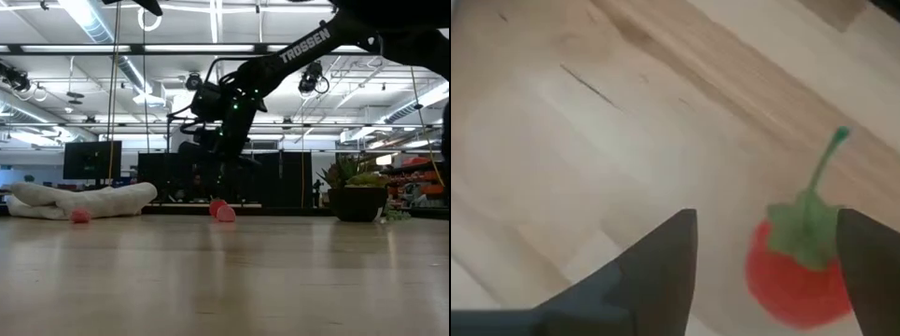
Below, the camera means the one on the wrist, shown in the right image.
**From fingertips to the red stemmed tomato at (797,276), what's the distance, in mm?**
22

